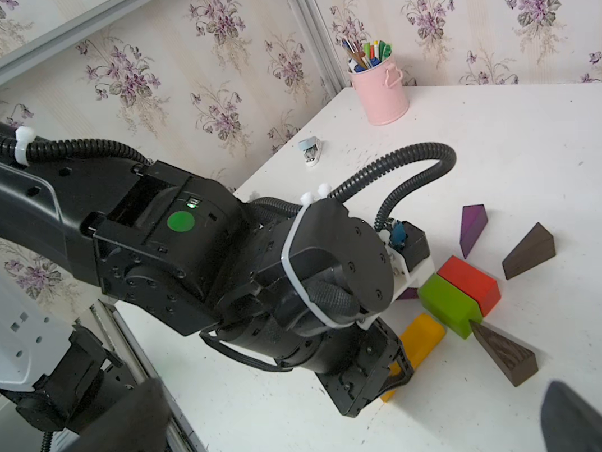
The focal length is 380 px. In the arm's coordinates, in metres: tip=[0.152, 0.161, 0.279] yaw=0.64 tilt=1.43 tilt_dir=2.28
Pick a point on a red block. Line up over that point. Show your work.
Red block: at (459, 272)
Going straight down, the gripper lands: below the picture
Error right in the picture ≈ 0.026 m
Error up in the picture ≈ 0.240 m
Picture right, in the arm's axes = (cos(yaw), sin(yaw)) = (cos(0.64), sin(0.64)) = (0.802, 0.597)
Picture up, in the arm's axes = (-sin(yaw), cos(yaw)) = (-0.597, 0.802)
Move = error right × picture right + error up × picture up = 0.026 × (0.802, 0.597) + 0.240 × (-0.597, 0.802) = (-0.122, 0.208) m
New position = tip + move = (0.152, 0.161) + (-0.122, 0.208) = (0.030, 0.369) m
Distance to move = √((-0.122)² + 0.208²) = 0.241 m
Lined up before moving (within 0.02 m)? 0.241 ≥ 0.02, so no
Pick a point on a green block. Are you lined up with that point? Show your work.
Green block: at (447, 302)
Going straight down, the gripper lands: below the picture
Error right in the picture ≈ 0.007 m
Error up in the picture ≈ 0.208 m
Picture right, in the arm's axes = (cos(yaw), sin(yaw)) = (cos(0.64), sin(0.64)) = (0.802, 0.597)
Picture up, in the arm's axes = (-sin(yaw), cos(yaw)) = (-0.597, 0.802)
Move = error right × picture right + error up × picture up = 0.007 × (0.802, 0.597) + 0.208 × (-0.597, 0.802) = (-0.119, 0.171) m
New position = tip + move = (0.152, 0.161) + (-0.119, 0.171) = (0.033, 0.332) m
Distance to move = √((-0.119)² + 0.171²) = 0.208 m
Lined up (within 0.02 m)? 0.208 ≥ 0.02, so no
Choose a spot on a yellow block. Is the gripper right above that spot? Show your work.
Yellow block: at (425, 333)
Going straight down, the gripper lands: below the picture
Error right in the picture ≈ -0.024 m
Error up in the picture ≈ 0.192 m
Picture right, in the arm's axes = (cos(yaw), sin(yaw)) = (cos(0.64), sin(0.64)) = (0.802, 0.597)
Picture up, in the arm's axes = (-sin(yaw), cos(yaw)) = (-0.597, 0.802)
Move = error right × picture right + error up × picture up = -0.024 × (0.802, 0.597) + 0.192 × (-0.597, 0.802) = (-0.134, 0.140) m
New position = tip + move = (0.152, 0.161) + (-0.134, 0.140) = (0.018, 0.301) m
Distance to move = √((-0.134)² + 0.140²) = 0.194 m
Lined up (within 0.02 m)? 0.194 ≥ 0.02, so no
